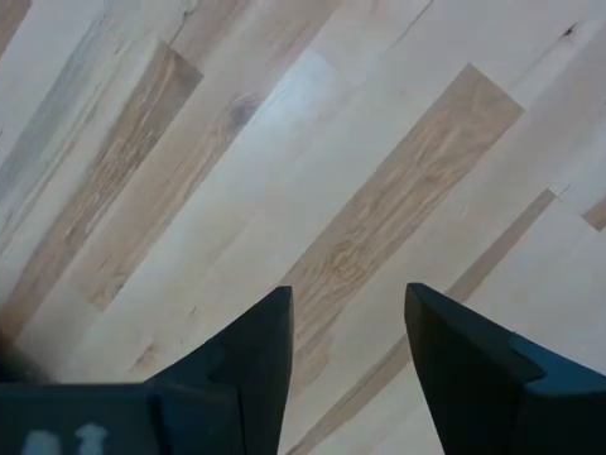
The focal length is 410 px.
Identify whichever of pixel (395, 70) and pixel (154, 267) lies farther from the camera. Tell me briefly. Pixel (154, 267) is the farther one.
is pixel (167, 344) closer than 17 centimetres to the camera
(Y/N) N
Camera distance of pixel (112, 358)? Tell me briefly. Approximately 32.2 centimetres.
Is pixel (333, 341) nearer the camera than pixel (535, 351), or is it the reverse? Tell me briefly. Pixel (535, 351) is the nearer one.
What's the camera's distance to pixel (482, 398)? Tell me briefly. Approximately 6.6 centimetres.
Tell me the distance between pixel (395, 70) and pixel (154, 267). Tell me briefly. I'd say 21.9 centimetres.
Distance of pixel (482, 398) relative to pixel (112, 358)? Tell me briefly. roughly 32.1 centimetres
